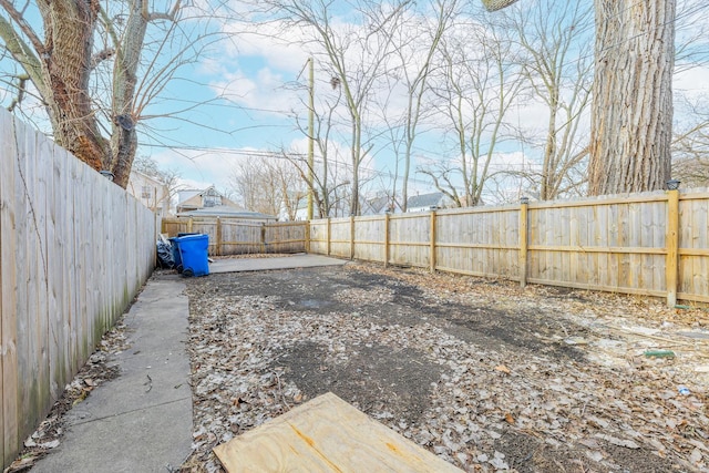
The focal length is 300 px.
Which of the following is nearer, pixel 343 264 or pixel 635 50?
pixel 635 50

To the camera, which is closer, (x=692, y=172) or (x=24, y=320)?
(x=24, y=320)

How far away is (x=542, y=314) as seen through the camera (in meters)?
4.00

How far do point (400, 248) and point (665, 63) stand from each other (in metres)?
6.14

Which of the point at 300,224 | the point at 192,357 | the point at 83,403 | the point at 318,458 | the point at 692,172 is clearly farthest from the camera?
the point at 300,224

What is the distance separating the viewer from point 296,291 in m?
5.40

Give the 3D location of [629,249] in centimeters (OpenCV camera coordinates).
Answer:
(403, 19, 444)

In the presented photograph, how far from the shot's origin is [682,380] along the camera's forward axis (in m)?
2.21

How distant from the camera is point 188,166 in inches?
124

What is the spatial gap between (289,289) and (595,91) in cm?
649

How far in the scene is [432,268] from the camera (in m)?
7.70

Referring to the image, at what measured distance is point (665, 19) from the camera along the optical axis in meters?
4.47

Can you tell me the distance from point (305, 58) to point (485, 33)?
21.3 ft

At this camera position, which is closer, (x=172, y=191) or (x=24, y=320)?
(x=24, y=320)

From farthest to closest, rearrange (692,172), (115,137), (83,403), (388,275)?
1. (692,172)
2. (388,275)
3. (115,137)
4. (83,403)

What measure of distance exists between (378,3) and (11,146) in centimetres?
709

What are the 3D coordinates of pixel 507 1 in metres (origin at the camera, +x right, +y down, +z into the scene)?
(2.09, -3.19, 4.12)

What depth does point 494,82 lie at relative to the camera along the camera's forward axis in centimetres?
1087

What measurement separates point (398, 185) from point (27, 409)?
14.6m

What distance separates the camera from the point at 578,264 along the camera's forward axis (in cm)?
506

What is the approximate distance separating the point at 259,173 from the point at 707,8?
21733mm

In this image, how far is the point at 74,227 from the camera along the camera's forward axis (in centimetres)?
218

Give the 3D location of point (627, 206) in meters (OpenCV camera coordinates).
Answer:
(4.04, -0.44, 4.49)
